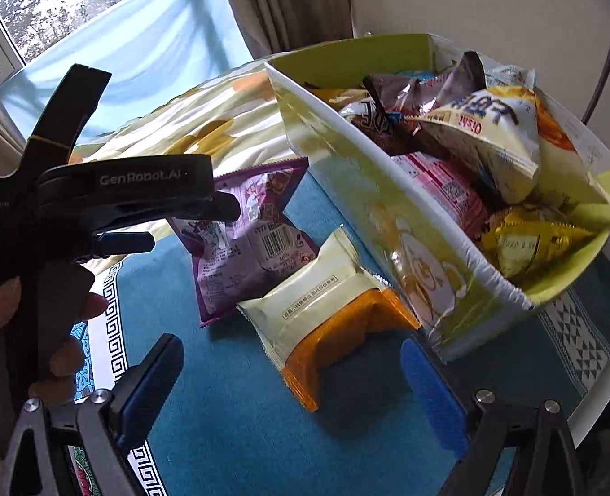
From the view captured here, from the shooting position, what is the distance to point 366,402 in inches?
6.89

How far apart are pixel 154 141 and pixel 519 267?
2.949ft

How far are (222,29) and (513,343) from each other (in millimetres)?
1487

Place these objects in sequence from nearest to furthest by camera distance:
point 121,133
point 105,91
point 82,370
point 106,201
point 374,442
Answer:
point 106,201 → point 374,442 → point 82,370 → point 121,133 → point 105,91

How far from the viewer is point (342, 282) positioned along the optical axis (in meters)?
0.173

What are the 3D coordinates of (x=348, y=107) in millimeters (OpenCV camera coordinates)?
(40, -126, 222)

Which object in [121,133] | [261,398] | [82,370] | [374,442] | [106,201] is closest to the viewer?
[106,201]

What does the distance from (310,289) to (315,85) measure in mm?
215

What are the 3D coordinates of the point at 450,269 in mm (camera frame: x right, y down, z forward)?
(67, 9, 114)

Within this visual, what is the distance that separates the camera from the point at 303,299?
0.553 feet

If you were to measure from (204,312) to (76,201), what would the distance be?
162 millimetres

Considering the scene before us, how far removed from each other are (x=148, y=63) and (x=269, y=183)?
1281 millimetres

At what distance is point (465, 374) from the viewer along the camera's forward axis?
16.7 cm

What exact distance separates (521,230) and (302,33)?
54.89 inches

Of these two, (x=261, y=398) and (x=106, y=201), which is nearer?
(x=106, y=201)

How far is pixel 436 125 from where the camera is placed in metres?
0.164

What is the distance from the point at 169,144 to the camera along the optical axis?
0.697m

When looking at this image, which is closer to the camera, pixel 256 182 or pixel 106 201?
pixel 106 201

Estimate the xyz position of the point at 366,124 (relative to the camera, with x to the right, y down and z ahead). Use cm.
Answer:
(5.4, -10.6, 21.5)

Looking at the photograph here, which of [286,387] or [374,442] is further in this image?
[286,387]

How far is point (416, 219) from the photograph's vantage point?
0.127 m

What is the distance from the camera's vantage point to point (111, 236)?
6.84 inches

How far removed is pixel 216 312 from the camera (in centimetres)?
21.4
